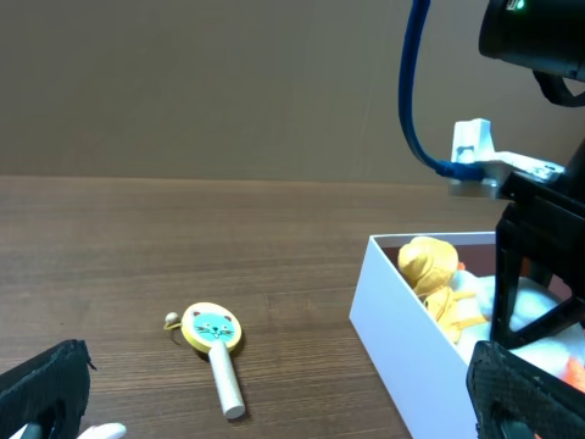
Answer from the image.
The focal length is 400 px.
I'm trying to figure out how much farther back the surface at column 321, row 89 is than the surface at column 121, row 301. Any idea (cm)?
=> Along the depth axis, the surface at column 321, row 89 lies beyond the surface at column 121, row 301 by 22.4 centimetres.
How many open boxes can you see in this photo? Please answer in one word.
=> One
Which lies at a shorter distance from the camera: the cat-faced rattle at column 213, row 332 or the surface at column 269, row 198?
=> Between the surface at column 269, row 198 and the cat-faced rattle at column 213, row 332, the nearer to the camera turns out to be the cat-faced rattle at column 213, row 332.
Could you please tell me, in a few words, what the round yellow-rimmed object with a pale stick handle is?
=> A toy rattle drum
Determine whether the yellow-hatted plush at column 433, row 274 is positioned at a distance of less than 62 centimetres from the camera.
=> yes
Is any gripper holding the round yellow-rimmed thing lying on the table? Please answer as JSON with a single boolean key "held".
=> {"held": false}
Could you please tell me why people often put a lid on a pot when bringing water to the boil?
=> A lid keeps the heat in, so the water boils sooner.
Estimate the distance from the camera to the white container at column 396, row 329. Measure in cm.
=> The scene depth at the white container at column 396, row 329 is 28.2 centimetres.
